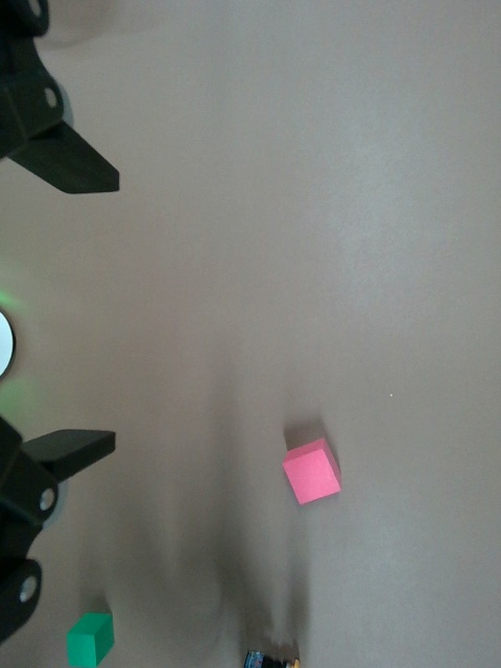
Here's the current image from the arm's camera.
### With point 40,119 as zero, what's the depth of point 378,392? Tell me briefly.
Around 18.6 in deeper.

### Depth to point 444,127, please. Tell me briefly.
Looks like 21.9 in.

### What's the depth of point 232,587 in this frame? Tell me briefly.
Point 232,587 sits about 24.3 in away.

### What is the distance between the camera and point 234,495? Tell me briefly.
Around 24.3 in.

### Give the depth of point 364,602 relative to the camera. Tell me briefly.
Roughly 22.6 in from the viewpoint.

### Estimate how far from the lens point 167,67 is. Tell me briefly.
Its depth is about 25.7 in.

